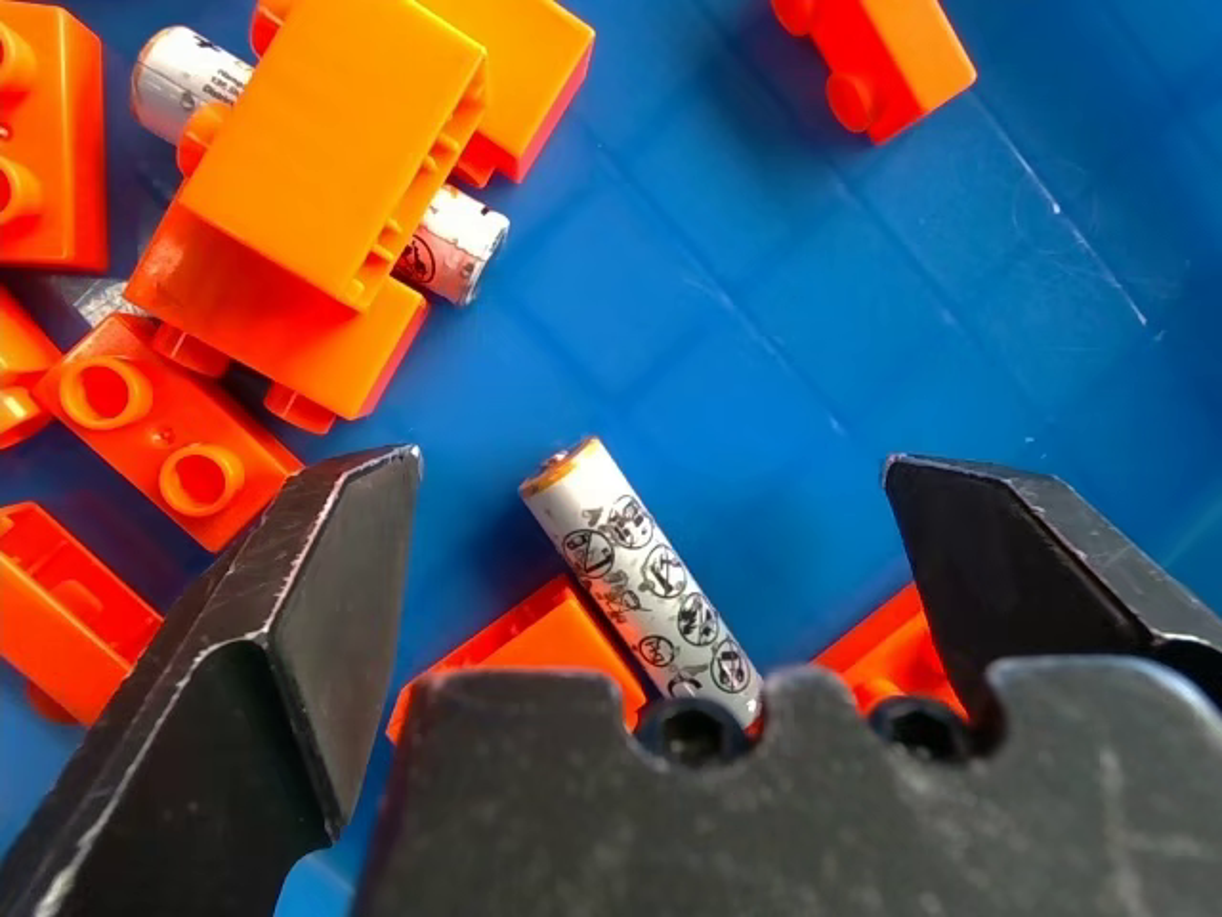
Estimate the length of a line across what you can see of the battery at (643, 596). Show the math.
Actual size ≈ 1.4 cm
Opposite edges: (609, 620), (684, 568)
Apparent size = √((684 − 609)² + (620 − 568)²) = 91 px
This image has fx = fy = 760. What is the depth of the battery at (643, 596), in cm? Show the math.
Distance = focal length × actual size ÷ apparent size = 760 × 1.4 ÷ 91 = 11.7 cm
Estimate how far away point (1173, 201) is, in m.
0.131
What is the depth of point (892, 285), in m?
0.125
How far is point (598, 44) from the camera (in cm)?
11.3
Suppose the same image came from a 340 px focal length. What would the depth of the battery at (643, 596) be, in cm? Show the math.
Distance = focal length × actual size ÷ apparent size = 340 × 1.4 ÷ 91 = 5.2 cm
